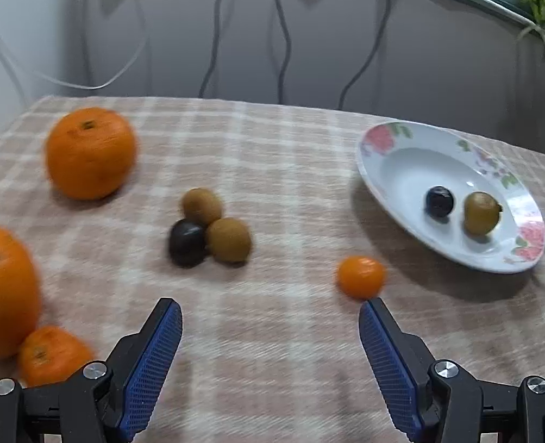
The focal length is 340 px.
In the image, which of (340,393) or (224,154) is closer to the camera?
(340,393)

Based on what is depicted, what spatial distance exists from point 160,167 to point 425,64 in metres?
0.476

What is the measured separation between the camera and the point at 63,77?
0.393 meters

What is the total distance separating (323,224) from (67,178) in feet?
0.585

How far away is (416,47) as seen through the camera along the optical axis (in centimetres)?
46.2

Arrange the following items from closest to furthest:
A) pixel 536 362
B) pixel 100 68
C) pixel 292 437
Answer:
pixel 292 437 → pixel 536 362 → pixel 100 68

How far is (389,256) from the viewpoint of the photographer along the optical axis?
0.704 ft

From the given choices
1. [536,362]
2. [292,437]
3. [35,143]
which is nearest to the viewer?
[292,437]

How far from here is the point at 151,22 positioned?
1.377ft

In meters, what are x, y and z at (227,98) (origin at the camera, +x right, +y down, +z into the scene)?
(-0.074, -0.204, 0.526)

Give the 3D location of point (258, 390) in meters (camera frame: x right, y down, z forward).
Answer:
(-0.006, 0.079, 0.142)

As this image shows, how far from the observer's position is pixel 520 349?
0.163 metres

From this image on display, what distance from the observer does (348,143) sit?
0.311m

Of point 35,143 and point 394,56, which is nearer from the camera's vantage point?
point 35,143

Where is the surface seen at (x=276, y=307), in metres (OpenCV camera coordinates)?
(0.002, 0.046, 0.176)

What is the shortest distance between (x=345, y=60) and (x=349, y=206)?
0.348 metres

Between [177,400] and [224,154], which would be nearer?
[177,400]

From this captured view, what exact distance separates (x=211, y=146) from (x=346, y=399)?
0.219m

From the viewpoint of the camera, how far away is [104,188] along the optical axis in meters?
0.206

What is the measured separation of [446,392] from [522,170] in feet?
1.327

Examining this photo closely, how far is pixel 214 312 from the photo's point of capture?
169 millimetres

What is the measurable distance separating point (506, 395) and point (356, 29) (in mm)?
518

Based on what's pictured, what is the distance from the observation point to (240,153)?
0.898 feet
